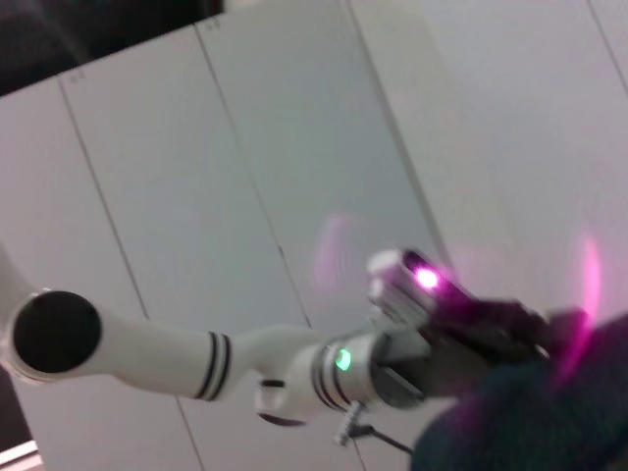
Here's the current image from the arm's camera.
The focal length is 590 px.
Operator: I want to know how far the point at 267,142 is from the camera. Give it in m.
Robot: About 1.52 meters.
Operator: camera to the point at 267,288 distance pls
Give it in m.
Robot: About 1.50 meters.
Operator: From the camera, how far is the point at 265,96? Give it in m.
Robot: About 1.52 meters.
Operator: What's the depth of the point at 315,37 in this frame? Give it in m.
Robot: About 1.51 meters.
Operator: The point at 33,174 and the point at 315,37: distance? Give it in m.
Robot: About 0.79 meters.
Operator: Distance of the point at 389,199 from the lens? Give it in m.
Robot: About 1.50 meters.
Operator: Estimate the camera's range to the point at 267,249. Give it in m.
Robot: About 1.51 meters.
